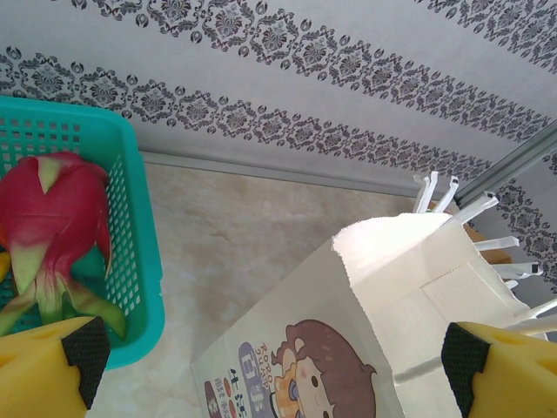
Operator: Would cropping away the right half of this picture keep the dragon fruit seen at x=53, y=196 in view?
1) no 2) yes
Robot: 2) yes
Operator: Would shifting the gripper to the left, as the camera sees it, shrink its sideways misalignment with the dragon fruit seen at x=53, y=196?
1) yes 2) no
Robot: 1) yes
